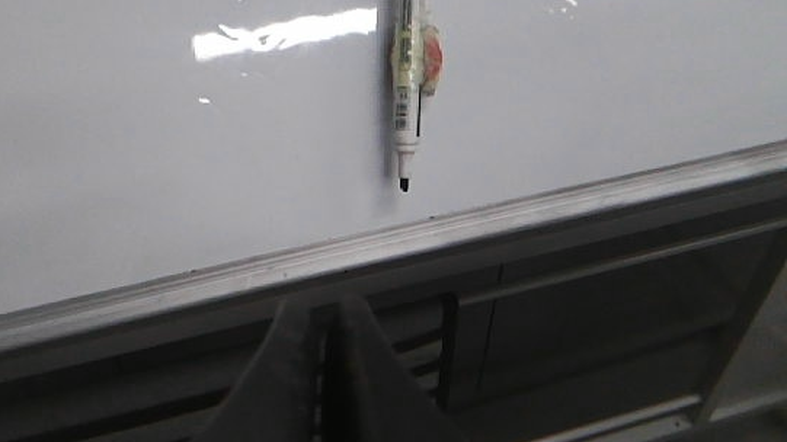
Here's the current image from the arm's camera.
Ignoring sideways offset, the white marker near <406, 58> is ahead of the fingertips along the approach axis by 0.265 metres.
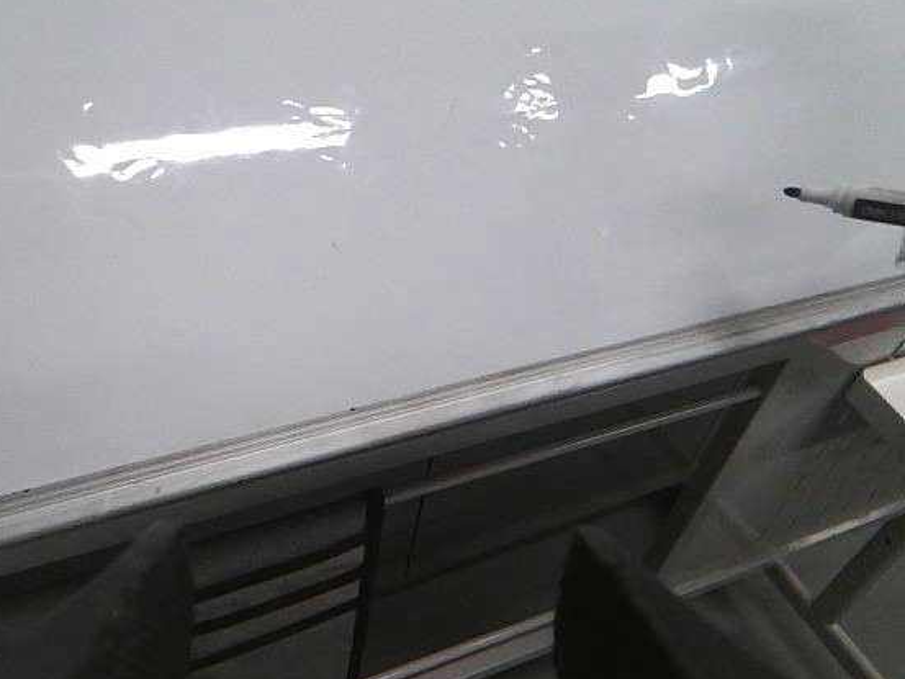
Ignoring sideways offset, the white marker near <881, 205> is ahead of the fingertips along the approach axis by 0.241 metres.
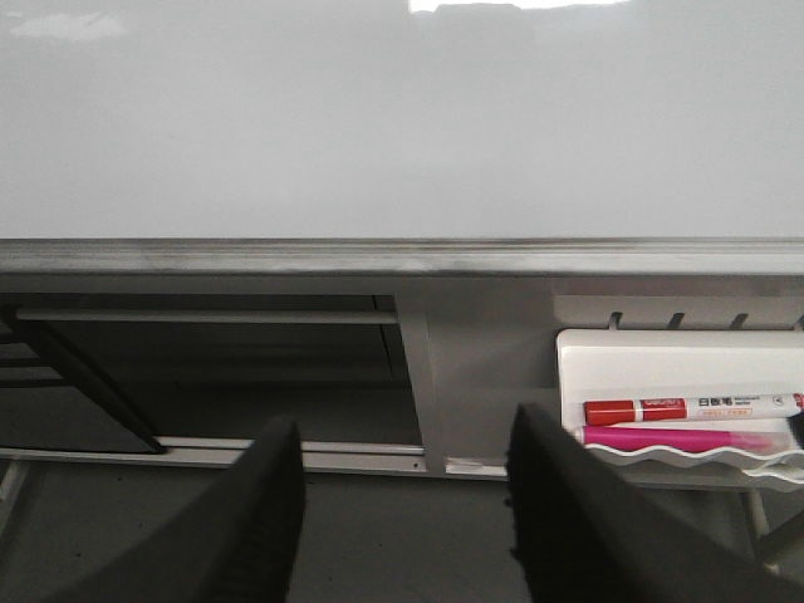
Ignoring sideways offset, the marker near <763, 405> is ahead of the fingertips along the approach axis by 0.255 metres.
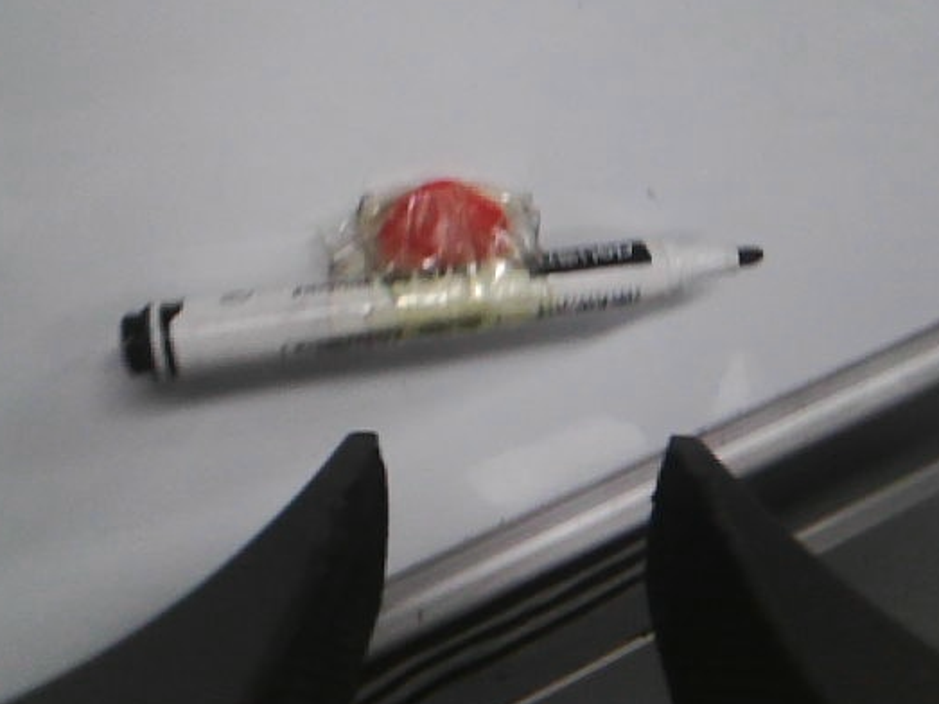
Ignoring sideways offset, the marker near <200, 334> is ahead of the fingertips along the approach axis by 0.060 metres.
